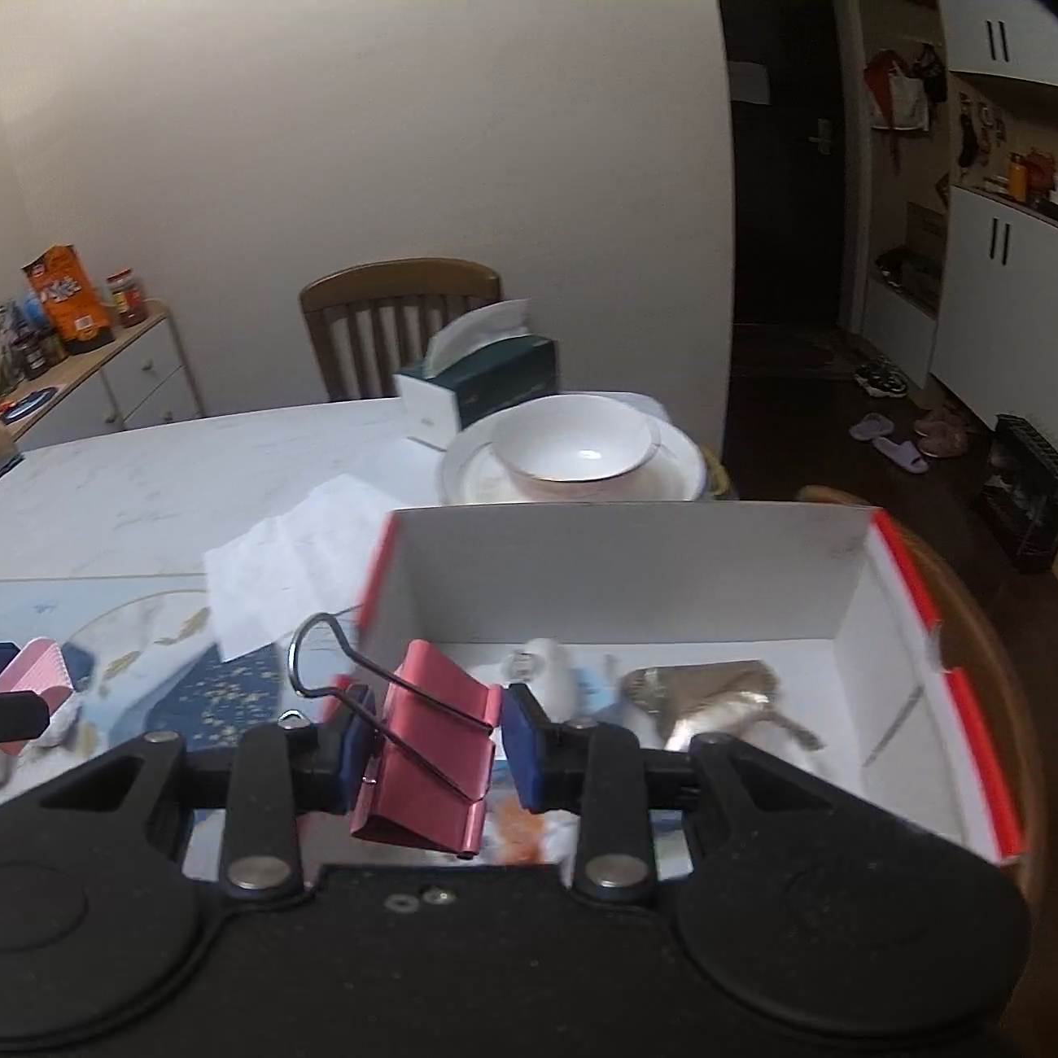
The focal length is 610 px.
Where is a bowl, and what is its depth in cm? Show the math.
Pixel: (559, 446)
Endpoints: (495, 456), (655, 433)
Apparent size = sqrt((655 - 495)^2 + (456 - 433)^2) = 162 px
Real size ≈ 11.4 cm
Depth = focal length * real size / apparent size = 610 * 11.4 / 162 = 42.9 cm
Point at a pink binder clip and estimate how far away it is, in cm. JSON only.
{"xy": [423, 788], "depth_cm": 13.0}
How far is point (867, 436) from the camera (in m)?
1.770
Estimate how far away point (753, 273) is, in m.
2.382
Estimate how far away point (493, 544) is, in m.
0.337
